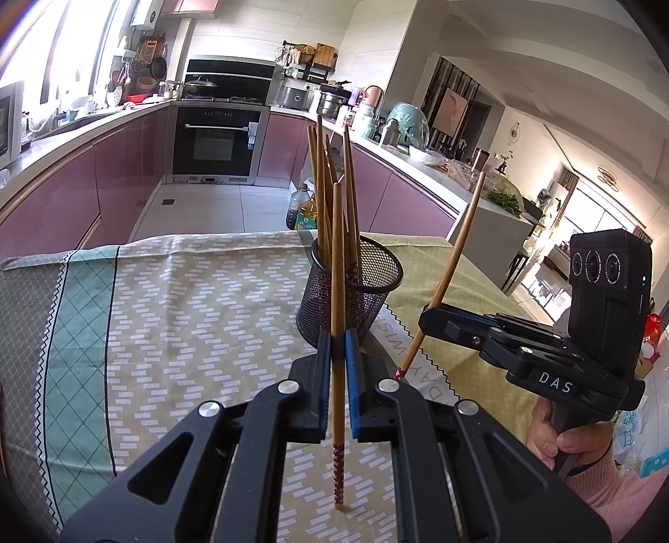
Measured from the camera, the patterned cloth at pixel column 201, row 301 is 25.9cm away.
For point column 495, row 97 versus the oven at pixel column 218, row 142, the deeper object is point column 495, row 97.
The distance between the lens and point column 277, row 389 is 7.7cm.
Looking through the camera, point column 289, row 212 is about 182.6cm away.
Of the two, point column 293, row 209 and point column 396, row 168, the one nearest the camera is point column 396, row 168.
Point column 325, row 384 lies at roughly 8.3cm from the camera.
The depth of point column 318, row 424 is 6.8cm.
